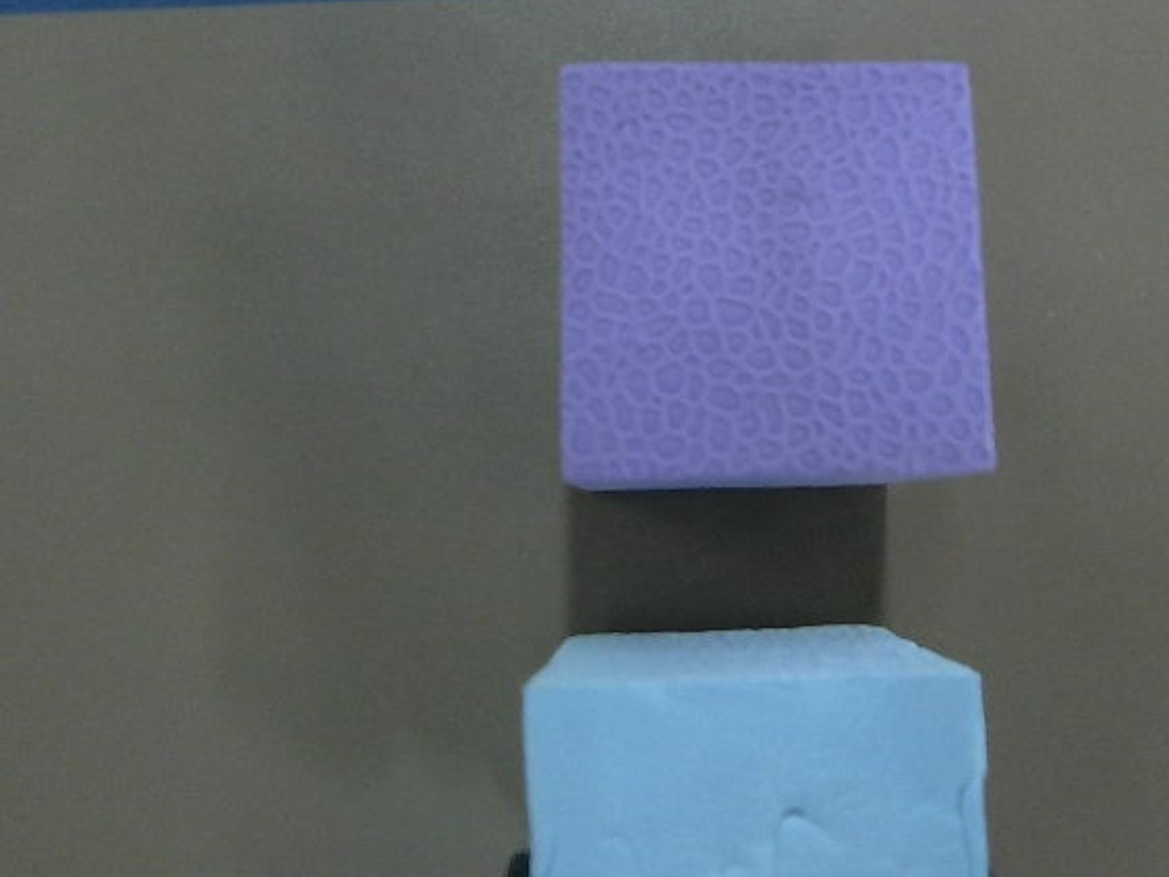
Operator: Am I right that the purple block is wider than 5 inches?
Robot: No.
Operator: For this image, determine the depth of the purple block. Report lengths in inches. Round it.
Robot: 5 inches.
